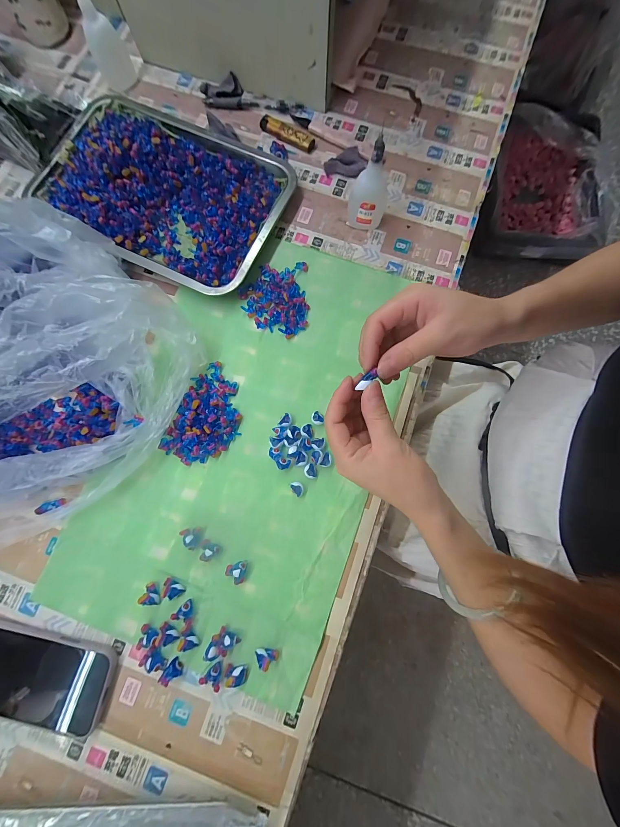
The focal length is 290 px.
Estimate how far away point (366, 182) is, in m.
0.316
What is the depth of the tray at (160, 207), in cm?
37.4
